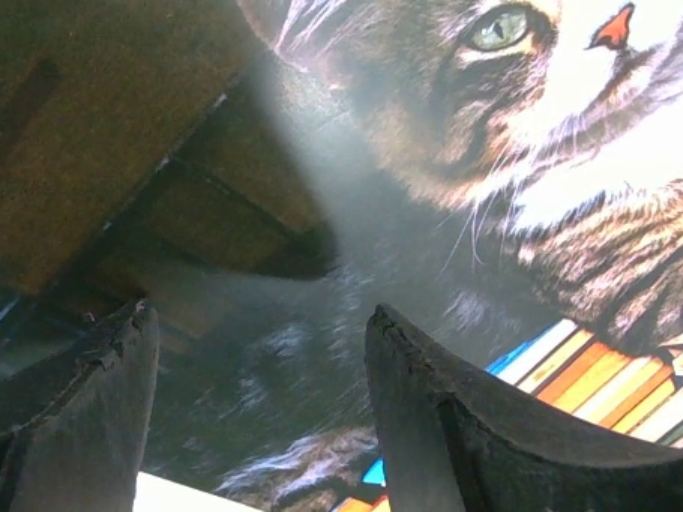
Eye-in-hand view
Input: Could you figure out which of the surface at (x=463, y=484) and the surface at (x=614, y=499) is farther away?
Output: The surface at (x=463, y=484)
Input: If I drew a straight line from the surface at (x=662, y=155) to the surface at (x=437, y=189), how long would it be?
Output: Around 65 mm
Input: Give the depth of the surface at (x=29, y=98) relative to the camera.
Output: Around 108 mm
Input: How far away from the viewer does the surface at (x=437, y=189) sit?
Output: Around 156 mm
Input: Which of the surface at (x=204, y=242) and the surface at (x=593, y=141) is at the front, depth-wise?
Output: The surface at (x=204, y=242)
